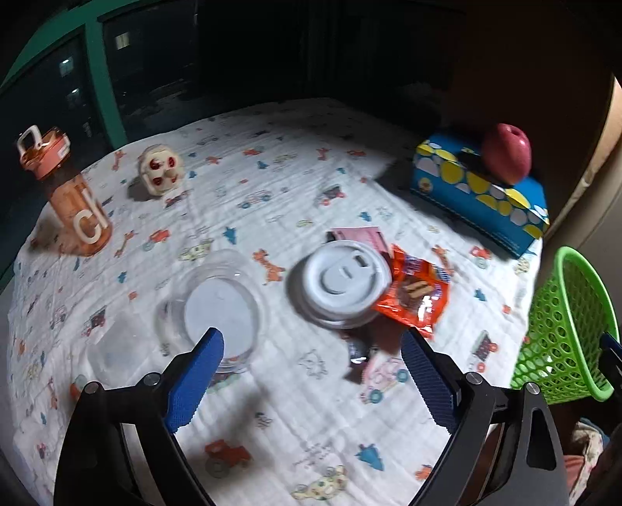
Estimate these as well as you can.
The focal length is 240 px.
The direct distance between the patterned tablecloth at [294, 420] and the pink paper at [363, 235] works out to 20.8 centimeters.
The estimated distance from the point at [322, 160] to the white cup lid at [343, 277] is 26.7 centimeters.
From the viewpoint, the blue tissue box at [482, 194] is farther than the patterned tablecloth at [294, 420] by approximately 8.5 centimeters.
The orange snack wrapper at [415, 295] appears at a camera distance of 20.5 centimeters.
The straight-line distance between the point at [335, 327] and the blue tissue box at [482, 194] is 26.4 centimeters.
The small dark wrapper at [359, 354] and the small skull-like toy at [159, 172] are 37.7 centimeters apart.
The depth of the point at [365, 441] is 15.6 centimeters.
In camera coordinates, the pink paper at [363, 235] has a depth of 27.3 centimeters.
